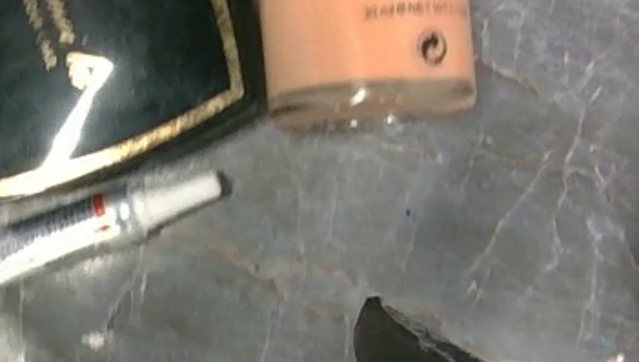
Measure the straight-line distance from the point at (326, 337) to the point at (417, 68). Give it in cm. Roughly is fine.
Answer: 6 cm
I want to know how far the point at (326, 337) is from the camera. Give it in cm. Roughly is fine.
Answer: 17 cm
Can you tell me whether the point at (281, 26) or the point at (419, 248) is closer to the camera?
Answer: the point at (281, 26)
Which is closer to the camera if you compare the point at (417, 68) and the point at (621, 55)?
Answer: the point at (417, 68)
Camera distance of the point at (557, 290), in cm? Roughly is fine.
Answer: 17 cm
